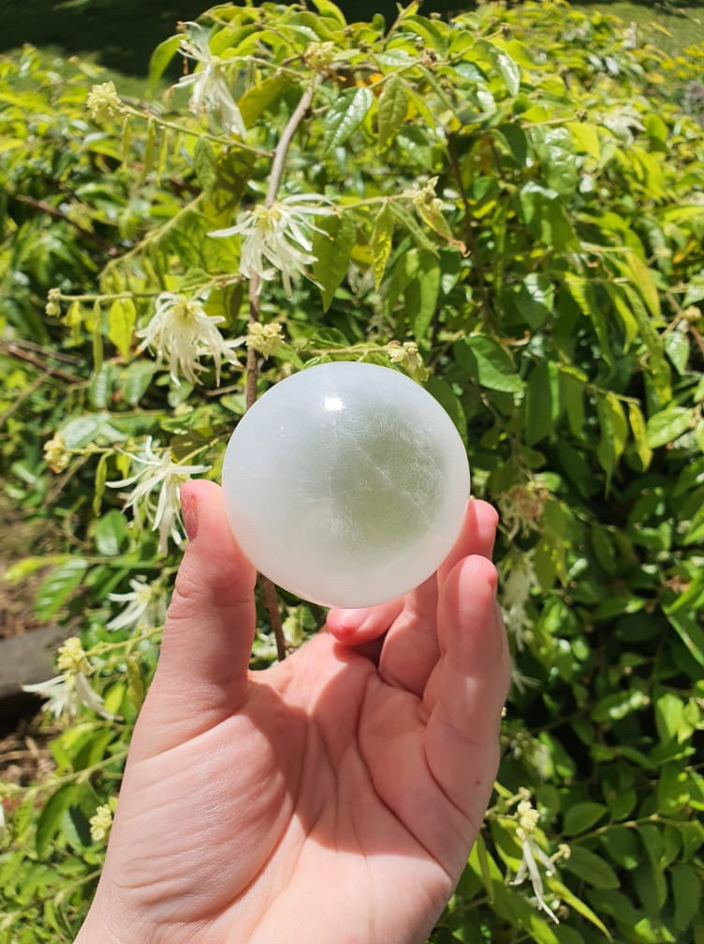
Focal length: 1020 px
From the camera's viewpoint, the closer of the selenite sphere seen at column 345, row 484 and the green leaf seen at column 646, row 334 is the selenite sphere.
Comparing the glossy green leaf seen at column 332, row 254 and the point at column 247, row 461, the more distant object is the glossy green leaf seen at column 332, row 254.
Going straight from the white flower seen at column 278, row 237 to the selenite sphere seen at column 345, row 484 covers 10 cm.
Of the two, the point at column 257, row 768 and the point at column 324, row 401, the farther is the point at column 257, row 768.
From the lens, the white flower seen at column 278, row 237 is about 34 cm away.
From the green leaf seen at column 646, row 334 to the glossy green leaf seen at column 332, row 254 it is 13 cm.
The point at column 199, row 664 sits 33 cm from the camera.
